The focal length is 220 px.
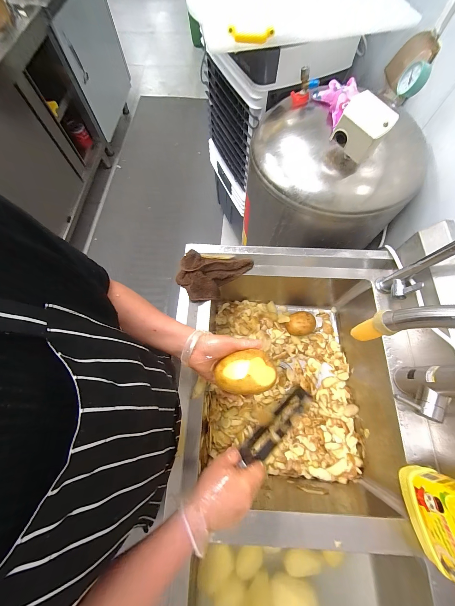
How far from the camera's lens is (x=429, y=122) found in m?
0.620

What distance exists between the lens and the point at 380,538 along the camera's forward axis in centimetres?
40.4

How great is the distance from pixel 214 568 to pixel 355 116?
1.013m

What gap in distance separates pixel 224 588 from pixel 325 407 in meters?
0.479

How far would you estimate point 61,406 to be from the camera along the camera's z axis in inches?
10.06

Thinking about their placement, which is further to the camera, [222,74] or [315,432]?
[222,74]

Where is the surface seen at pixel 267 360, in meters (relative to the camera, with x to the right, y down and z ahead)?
(0.066, 0.094, 0.368)

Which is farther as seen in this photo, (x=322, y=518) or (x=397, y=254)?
(x=397, y=254)

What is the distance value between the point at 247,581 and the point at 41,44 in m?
2.229

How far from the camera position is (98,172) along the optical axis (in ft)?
5.928

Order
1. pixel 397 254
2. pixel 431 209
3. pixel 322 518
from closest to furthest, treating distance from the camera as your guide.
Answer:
pixel 322 518 < pixel 397 254 < pixel 431 209

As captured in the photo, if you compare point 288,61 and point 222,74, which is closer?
point 288,61

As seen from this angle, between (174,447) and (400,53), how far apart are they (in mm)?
1238

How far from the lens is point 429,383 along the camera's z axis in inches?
15.48

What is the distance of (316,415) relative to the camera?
0.664 meters

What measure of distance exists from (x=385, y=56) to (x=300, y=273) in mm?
1017

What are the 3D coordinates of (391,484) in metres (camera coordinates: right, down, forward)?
(0.367, 0.405, 0.499)

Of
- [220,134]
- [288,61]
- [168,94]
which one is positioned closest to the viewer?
[288,61]

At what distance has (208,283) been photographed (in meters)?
0.573

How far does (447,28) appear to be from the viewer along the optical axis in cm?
61.0

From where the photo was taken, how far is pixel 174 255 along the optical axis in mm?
1471

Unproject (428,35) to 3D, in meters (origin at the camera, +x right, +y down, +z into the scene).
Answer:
(0.573, -0.766, 0.638)

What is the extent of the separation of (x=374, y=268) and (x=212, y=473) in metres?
0.607
